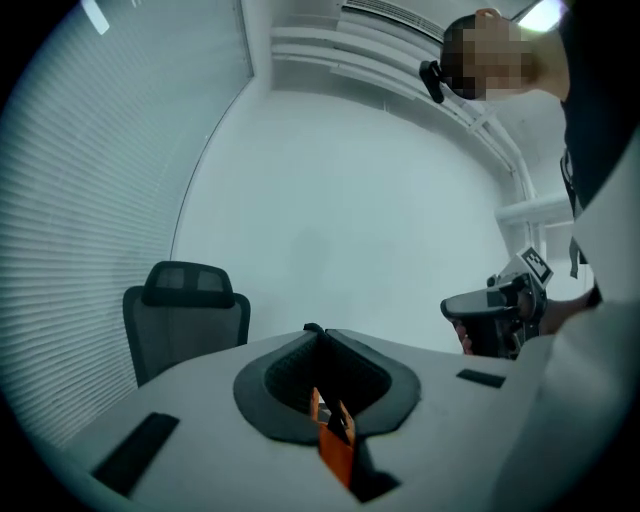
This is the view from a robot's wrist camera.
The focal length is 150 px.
Operator: how far apart the surface at x=206, y=233 and the surface at x=298, y=171
Tell me briefly.
Robot: It's about 69.9 centimetres.
Operator: What is the direct line distance between the surface at x=302, y=138 and the surface at x=275, y=313? Tell me briefly.
Robot: About 121.4 centimetres, straight-line.
Operator: distance camera the surface at x=275, y=313
Tell me briefly.
Robot: 84.6 centimetres.
Operator: Which one is closer up, the surface at x=375, y=147 or the surface at x=206, y=233? Tell me briefly.
Robot: The surface at x=206, y=233.
Operator: does the surface at x=435, y=338 exceed 160 centimetres in distance from the camera
Answer yes or no.
Robot: no
Operator: How far off is the surface at x=302, y=138 from whoever took this picture? Tell me briefly.
Robot: It's about 93.9 centimetres away.
Operator: Say the depth of the surface at x=362, y=223. Tell me briefly.
Robot: Somewhere near 94.2 centimetres.
Operator: Camera distance of the surface at x=298, y=171? Tell me briefly.
Robot: Its depth is about 91.4 centimetres.
